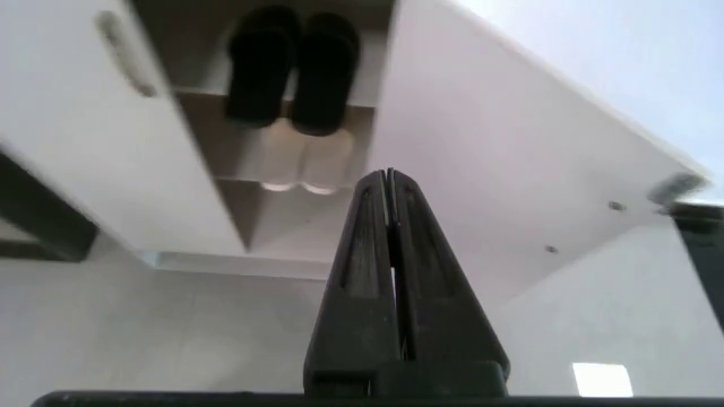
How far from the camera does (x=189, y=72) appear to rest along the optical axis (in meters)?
0.504

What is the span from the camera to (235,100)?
48.0 centimetres

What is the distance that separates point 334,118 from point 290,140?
164mm

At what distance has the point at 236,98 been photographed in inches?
18.92

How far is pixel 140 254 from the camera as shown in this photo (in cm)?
87.6

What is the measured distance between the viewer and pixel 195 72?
505 millimetres

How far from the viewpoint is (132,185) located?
2.019 feet

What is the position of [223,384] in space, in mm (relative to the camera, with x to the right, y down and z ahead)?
(-290, 386, 775)

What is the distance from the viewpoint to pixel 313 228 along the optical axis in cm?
78.3

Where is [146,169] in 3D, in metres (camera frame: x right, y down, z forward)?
(-0.332, -0.052, 0.570)

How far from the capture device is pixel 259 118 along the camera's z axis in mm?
485

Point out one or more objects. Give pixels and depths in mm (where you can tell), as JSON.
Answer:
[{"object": "black slippers", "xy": [322, 79], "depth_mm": 501}, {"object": "open door", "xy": [510, 158]}]
